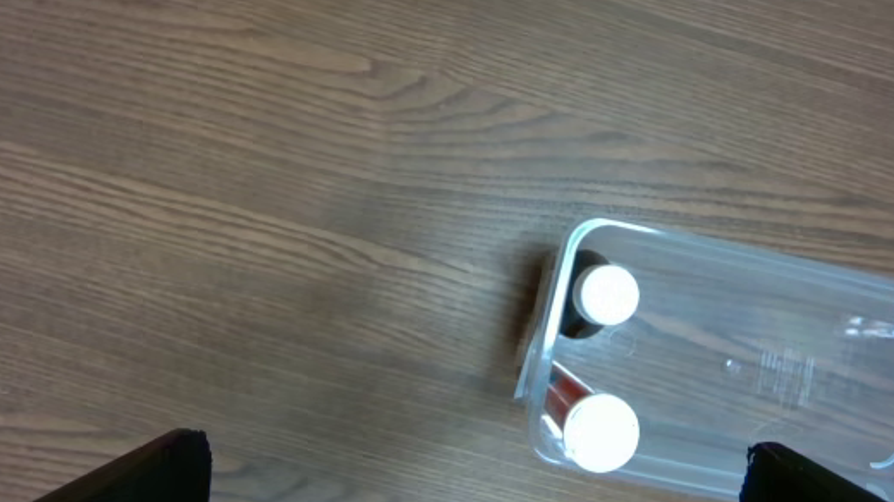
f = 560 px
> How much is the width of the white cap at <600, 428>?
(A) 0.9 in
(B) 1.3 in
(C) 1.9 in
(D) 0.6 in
B
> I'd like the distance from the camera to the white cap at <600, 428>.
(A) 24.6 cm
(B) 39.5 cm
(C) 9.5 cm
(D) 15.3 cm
A
